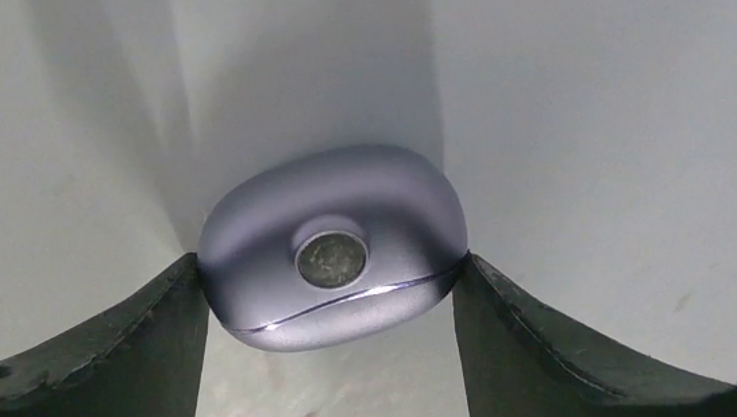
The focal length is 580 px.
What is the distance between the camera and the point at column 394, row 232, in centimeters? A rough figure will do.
I'd say 14 cm.

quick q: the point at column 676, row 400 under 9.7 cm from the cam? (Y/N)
Y

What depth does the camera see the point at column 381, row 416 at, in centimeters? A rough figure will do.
Maybe 20 cm.

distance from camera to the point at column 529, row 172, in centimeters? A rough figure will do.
I'd estimate 16 cm.

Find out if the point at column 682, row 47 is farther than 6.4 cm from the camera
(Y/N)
Y

